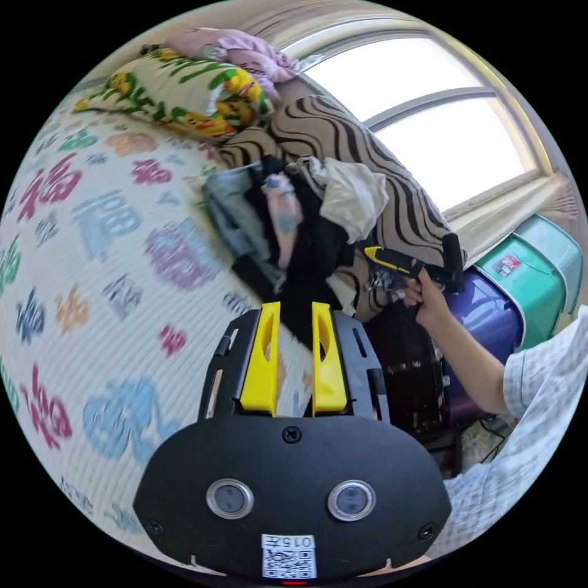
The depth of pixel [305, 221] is 609mm.
